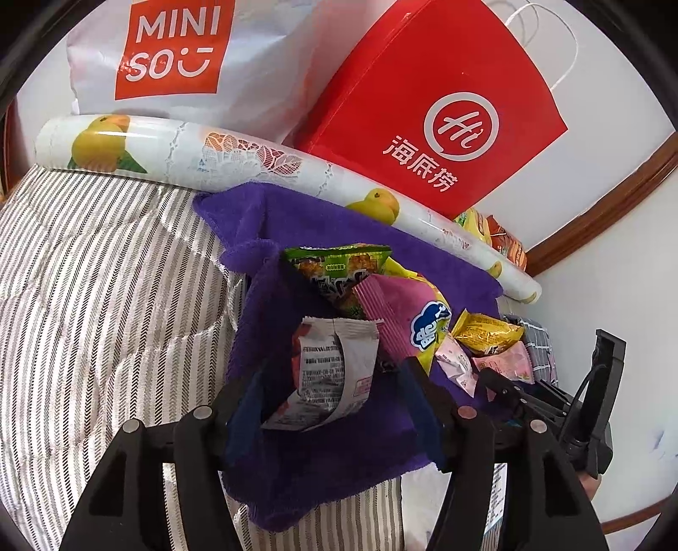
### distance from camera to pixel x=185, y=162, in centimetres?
14.9

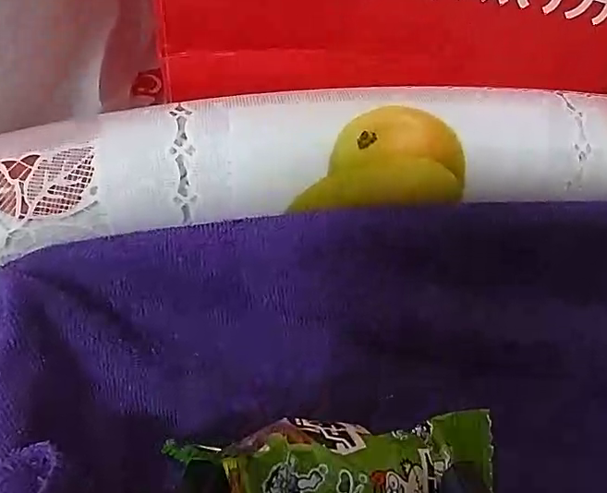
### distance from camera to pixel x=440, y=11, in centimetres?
18.2

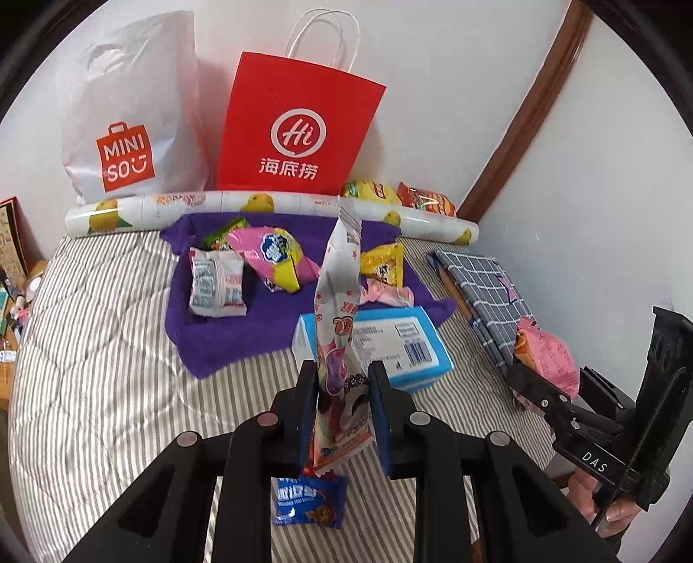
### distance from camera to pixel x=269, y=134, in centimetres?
33.3

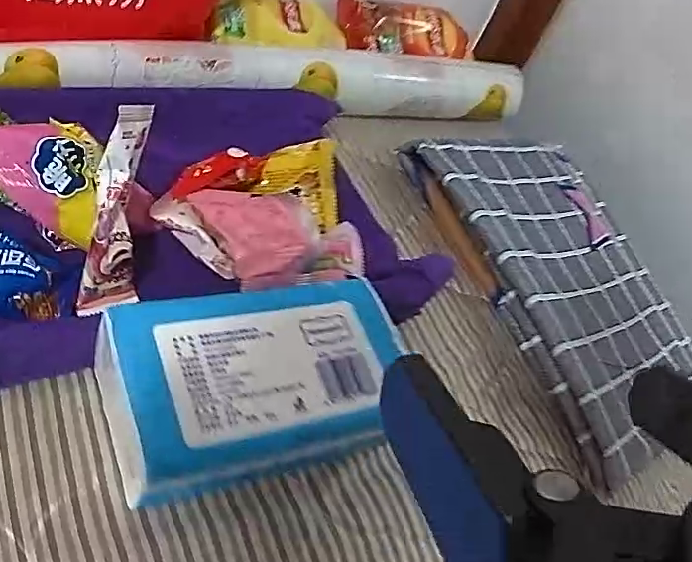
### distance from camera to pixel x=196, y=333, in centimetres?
28.9

